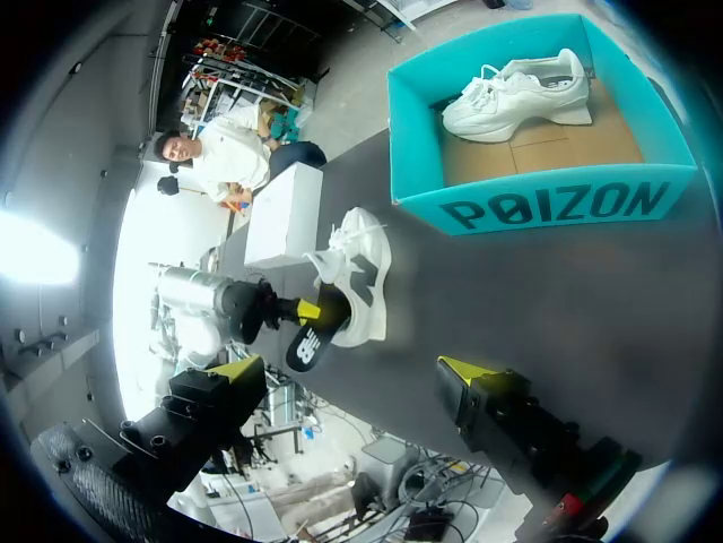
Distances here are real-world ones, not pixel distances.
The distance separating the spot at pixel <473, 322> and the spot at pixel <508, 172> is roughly 0.25 m.
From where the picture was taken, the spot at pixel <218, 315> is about 0.42 m away.
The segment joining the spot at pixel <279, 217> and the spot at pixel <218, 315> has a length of 0.36 m.
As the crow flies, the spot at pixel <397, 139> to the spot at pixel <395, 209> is 0.19 m.
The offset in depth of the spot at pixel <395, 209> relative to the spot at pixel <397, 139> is 0.18 m.
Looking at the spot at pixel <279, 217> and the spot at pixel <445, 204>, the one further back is the spot at pixel <279, 217>.
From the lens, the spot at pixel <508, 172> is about 0.30 m away.
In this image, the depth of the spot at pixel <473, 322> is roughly 0.34 m.
